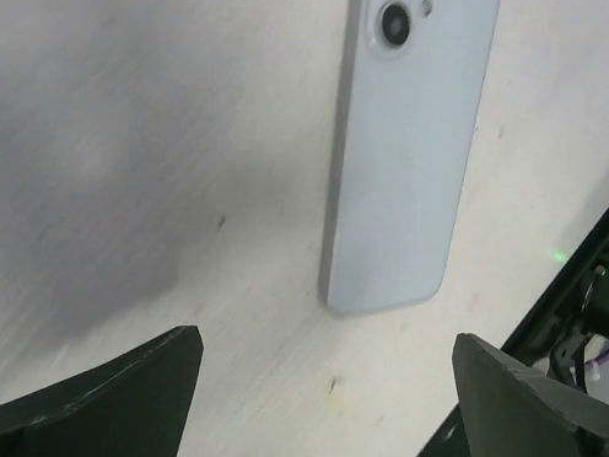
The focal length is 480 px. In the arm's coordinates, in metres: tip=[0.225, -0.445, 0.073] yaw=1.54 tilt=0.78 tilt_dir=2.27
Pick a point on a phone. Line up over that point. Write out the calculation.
Phone: pixel (419, 39)
Where the gripper would land: (253, 289)
Error right in the picture: about 0.068 m
Error up in the picture: about 0.089 m
Picture right, in the arm's axes = (cos(yaw), sin(yaw)) = (cos(1.54), sin(1.54)) = (0.031, 1.000)
Picture up, in the arm's axes = (-sin(yaw), cos(yaw)) = (-1.000, 0.031)
Move = error right * picture right + error up * picture up = 0.068 * (0.031, 1.000) + 0.089 * (-1.000, 0.031) = (-0.087, 0.071) m
Target = tip + move = (0.225, -0.445) + (-0.087, 0.071) = (0.138, -0.374) m
Length of the move = sqrt((-0.087)^2 + 0.071^2) = 0.112 m
Lined up before the move (within 0.02 m)? 0.112 >= 0.02, so no
